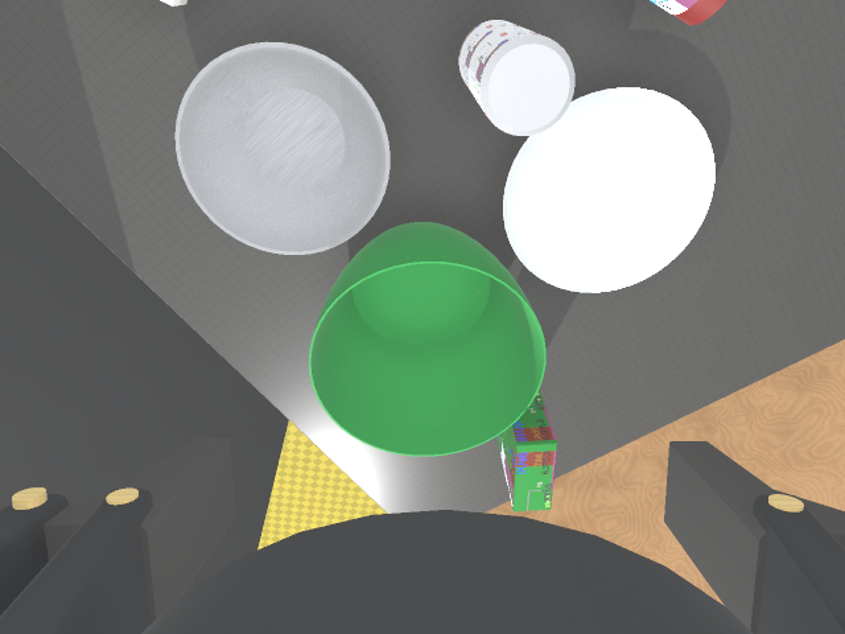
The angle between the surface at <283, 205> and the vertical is 45°.
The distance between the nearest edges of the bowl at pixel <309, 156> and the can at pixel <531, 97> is 6 cm.
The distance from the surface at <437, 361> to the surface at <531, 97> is 28 cm.
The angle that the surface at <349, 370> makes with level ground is 80°.
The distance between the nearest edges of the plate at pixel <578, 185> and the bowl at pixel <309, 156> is 10 cm.
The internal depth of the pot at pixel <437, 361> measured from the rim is 12 cm.
